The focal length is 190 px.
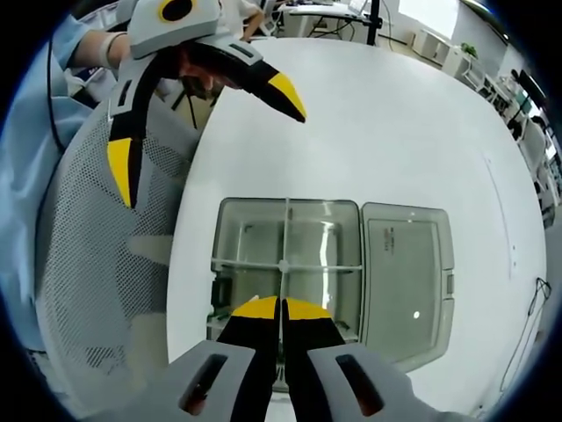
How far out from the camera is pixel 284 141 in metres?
0.23

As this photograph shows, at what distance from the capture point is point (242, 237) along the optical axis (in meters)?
0.19

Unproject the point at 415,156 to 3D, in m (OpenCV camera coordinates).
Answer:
(0.192, -0.084, 0.206)

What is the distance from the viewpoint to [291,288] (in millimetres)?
166

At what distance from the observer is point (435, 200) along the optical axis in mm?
181

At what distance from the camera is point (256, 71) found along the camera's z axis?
0.12m

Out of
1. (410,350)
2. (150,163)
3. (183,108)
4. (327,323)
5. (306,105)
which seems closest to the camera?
(327,323)

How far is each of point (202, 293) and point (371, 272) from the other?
6.49 inches

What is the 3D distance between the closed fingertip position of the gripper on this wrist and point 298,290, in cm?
4.2

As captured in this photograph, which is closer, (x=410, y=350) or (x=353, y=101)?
(x=410, y=350)

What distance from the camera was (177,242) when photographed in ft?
0.63

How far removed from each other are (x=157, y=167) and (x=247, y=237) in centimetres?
16.0

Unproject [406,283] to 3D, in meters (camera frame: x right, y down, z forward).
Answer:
(0.113, 0.061, 0.133)

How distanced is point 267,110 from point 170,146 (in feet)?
0.50

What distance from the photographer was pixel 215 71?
121 millimetres

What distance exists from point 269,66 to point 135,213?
0.23 metres

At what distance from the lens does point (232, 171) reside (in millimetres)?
217

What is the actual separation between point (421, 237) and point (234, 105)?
32.3cm

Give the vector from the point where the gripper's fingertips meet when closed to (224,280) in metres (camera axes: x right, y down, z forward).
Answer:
(-0.053, -0.006, 0.021)

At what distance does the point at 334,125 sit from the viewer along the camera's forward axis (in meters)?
0.23

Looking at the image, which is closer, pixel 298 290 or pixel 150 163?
pixel 298 290

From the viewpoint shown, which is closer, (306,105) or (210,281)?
(210,281)

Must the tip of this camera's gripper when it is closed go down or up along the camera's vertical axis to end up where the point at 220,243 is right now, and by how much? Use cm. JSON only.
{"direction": "up", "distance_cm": 3.9}

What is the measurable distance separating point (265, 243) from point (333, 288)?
8.0 centimetres

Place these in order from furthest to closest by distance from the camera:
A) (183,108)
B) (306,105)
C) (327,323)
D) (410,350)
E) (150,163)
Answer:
(183,108) → (306,105) → (150,163) → (410,350) → (327,323)

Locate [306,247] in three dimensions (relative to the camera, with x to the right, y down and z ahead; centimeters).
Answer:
(2.5, 3.1, 17.8)

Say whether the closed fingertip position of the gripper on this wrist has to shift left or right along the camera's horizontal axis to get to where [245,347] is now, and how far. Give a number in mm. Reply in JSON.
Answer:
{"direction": "left", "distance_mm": 17}
